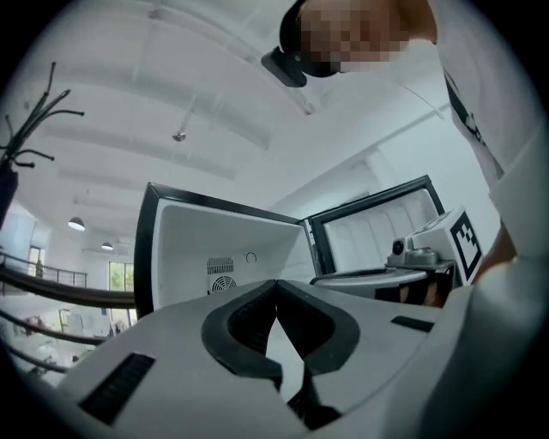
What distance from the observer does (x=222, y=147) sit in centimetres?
282.7

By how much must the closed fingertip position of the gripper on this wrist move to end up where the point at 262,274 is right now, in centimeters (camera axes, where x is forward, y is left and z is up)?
(36.9, 5.5, -17.1)

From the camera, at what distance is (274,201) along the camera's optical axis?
2.67m

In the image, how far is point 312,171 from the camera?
83.58 inches

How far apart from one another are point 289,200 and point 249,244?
2.42 m

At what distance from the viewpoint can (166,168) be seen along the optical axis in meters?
2.80

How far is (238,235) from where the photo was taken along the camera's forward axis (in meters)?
0.34

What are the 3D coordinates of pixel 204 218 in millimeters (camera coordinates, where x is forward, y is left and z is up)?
(223, 131, -1)

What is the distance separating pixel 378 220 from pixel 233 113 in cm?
303.1

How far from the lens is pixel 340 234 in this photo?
0.37 meters

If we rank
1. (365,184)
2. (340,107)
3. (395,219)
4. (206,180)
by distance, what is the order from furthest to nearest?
(206,180), (365,184), (340,107), (395,219)

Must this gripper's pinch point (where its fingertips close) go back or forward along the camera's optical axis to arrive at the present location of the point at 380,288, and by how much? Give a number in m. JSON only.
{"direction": "back", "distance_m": 0.032}

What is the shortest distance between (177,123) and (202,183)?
205.3 cm

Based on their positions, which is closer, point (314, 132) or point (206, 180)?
point (314, 132)

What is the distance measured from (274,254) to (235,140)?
316.5 cm

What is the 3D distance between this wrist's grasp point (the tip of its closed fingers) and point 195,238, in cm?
26.9

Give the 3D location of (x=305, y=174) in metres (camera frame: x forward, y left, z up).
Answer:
(2.207, -0.546, 0.767)

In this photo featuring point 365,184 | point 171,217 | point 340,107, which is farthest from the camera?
point 365,184

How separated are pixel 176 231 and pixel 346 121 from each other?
2.59 m

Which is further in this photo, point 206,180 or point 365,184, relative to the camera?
point 206,180

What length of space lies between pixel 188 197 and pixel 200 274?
253 millimetres

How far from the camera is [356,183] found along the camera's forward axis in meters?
3.15

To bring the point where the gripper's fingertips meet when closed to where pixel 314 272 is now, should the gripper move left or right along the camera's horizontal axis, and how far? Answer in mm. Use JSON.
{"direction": "right", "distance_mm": 113}

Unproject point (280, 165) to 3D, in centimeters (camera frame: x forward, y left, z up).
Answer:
(265.1, -12.4, 112.3)

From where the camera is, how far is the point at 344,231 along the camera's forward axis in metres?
0.36

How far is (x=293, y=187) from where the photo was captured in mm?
2373

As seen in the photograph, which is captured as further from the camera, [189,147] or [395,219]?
[189,147]
